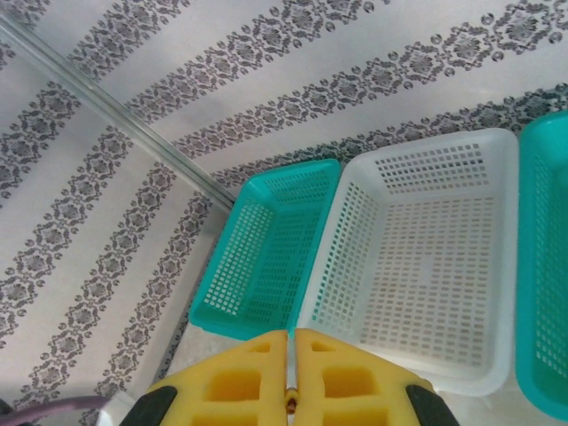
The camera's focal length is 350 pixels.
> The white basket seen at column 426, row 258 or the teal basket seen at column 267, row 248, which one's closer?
white basket
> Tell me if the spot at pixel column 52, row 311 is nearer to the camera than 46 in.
yes
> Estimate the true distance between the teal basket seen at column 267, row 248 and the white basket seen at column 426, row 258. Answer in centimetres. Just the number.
35.9
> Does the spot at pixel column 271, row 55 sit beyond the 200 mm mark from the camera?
yes
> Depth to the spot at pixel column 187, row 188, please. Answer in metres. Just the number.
0.942
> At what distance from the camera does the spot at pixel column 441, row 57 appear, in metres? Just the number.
0.473
